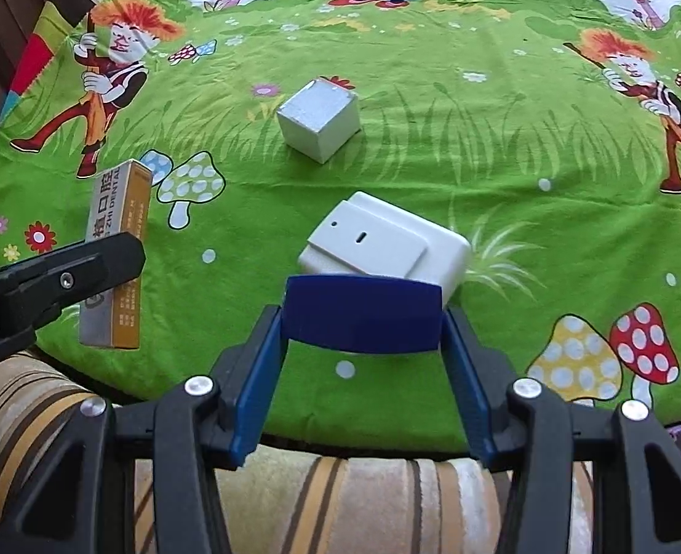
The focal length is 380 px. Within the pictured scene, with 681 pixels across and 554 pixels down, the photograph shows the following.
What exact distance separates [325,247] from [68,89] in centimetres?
34.6

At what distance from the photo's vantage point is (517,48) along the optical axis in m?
0.294

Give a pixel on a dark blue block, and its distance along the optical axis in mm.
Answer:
(363, 316), 110 mm

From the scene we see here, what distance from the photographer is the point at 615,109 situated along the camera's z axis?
25.1cm

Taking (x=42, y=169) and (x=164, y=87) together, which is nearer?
(x=42, y=169)

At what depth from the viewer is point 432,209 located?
0.232 metres

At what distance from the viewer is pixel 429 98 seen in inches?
10.73

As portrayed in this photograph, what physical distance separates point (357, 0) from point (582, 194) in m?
0.333

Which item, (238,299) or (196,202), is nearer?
(238,299)

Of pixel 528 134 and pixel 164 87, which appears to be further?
pixel 164 87

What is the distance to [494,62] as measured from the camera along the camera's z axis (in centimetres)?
28.5

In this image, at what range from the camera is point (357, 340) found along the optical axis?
11.0 cm

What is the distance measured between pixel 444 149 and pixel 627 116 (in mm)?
192

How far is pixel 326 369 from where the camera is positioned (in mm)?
203

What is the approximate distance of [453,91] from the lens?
272mm

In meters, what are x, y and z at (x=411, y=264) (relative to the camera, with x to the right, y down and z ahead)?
(0.036, -0.006, 0.191)

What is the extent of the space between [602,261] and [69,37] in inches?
21.59

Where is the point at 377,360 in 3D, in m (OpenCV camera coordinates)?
(0.019, 0.045, 0.201)
